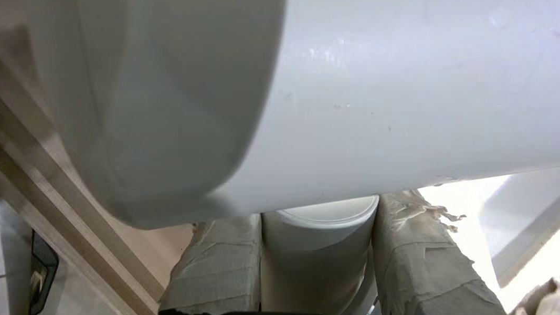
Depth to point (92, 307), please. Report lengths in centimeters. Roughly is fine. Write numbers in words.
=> Eighty-four centimetres.
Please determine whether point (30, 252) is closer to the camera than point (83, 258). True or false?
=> False.
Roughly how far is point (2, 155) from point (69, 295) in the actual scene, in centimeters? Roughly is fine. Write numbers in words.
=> Forty-one centimetres.
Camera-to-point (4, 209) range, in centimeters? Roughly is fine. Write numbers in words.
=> Seventy-two centimetres.
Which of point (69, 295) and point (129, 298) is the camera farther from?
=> Point (69, 295).
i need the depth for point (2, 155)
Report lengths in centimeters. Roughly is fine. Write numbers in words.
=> Fifty-six centimetres.
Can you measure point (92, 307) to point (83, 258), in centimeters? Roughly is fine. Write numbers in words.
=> Thirty-four centimetres.
